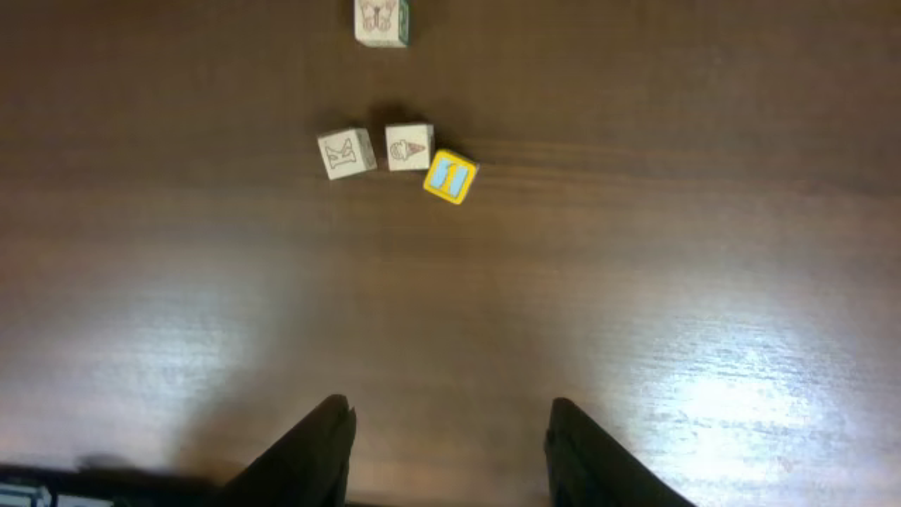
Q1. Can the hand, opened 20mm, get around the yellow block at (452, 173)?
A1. no

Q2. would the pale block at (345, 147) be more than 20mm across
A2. yes

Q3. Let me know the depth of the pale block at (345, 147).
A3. approx. 330mm

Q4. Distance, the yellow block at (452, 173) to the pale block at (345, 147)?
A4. approx. 80mm

